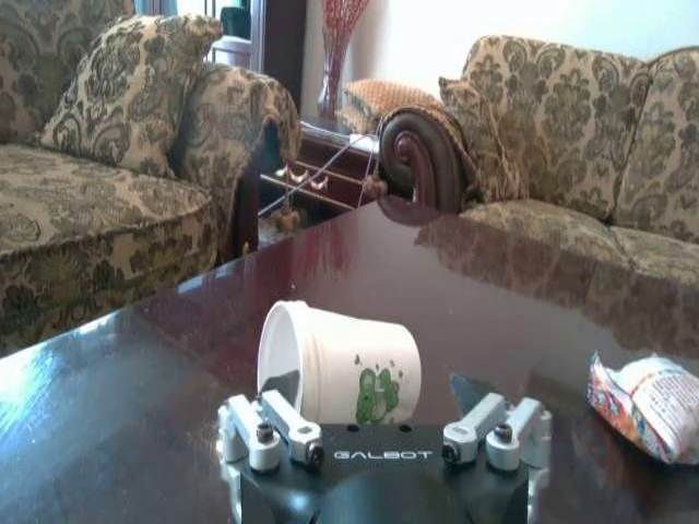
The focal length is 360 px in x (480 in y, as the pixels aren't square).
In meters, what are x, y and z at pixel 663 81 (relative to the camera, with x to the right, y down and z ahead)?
(1.212, -0.540, 1.396)

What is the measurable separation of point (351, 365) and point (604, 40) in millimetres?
2039

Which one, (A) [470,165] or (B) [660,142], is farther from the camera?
(B) [660,142]

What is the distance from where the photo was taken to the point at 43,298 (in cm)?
56.8

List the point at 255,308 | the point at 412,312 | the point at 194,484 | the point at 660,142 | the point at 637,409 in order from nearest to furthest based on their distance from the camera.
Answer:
1. the point at 194,484
2. the point at 637,409
3. the point at 255,308
4. the point at 412,312
5. the point at 660,142

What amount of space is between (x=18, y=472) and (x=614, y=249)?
1311 millimetres

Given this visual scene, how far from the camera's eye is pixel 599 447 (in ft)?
0.91

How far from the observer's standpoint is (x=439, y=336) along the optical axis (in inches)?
14.75

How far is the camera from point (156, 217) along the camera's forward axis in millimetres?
724

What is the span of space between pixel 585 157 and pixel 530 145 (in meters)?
0.22

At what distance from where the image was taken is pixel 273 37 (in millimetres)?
2117

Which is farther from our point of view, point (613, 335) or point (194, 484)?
point (613, 335)

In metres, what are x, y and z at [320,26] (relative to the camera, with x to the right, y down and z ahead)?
(-0.219, -1.157, 2.295)

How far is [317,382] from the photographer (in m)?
0.19

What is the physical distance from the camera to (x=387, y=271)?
0.49 metres

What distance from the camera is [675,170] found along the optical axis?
1.36m

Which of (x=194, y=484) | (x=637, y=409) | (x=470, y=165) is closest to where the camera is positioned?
(x=194, y=484)

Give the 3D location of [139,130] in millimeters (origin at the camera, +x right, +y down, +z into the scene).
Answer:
(-531, -249, 872)

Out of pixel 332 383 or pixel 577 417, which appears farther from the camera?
pixel 577 417

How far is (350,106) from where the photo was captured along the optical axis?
6.019 ft

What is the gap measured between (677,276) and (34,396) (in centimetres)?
128.5

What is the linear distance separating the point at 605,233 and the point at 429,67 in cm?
119.1

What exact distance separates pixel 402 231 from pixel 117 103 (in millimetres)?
770
